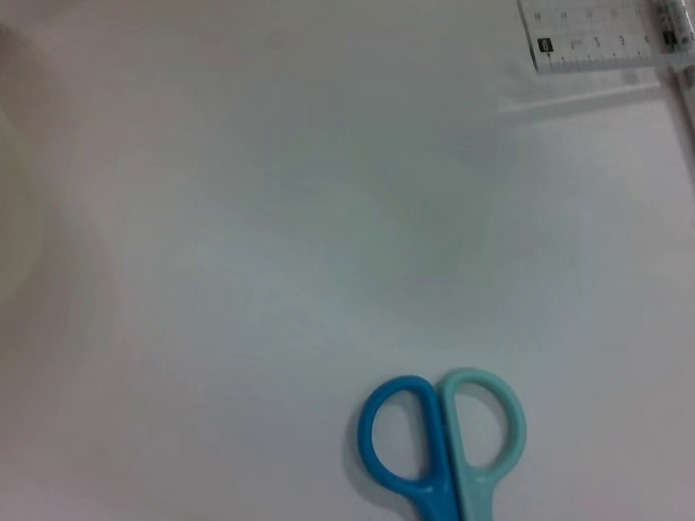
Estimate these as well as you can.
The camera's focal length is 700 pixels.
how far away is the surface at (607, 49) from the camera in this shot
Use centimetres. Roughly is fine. 24 centimetres
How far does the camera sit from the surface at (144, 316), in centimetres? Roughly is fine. 22 centimetres
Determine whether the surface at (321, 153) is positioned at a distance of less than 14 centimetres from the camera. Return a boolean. false
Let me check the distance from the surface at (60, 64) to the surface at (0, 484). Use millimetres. 132 millimetres
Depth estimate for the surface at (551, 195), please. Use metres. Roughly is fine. 0.25 metres
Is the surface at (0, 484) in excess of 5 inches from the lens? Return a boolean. true
